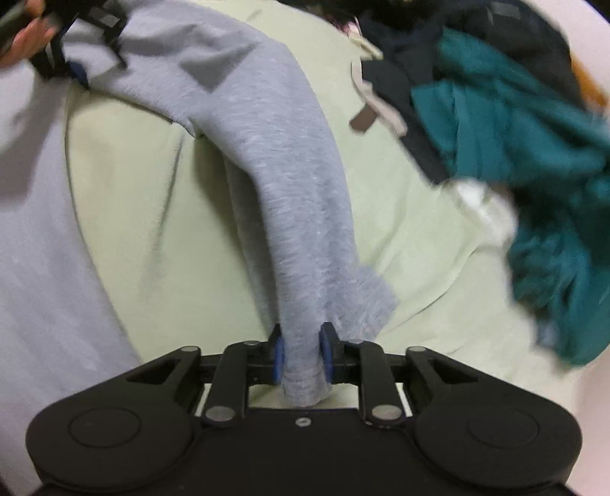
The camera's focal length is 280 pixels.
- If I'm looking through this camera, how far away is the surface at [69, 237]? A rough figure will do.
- Approximately 0.16 m.
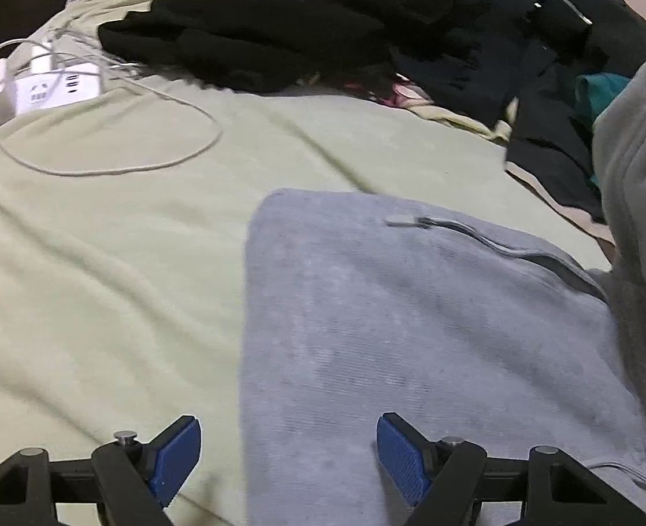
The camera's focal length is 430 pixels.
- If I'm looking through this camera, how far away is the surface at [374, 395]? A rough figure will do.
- Approximately 0.18 m.
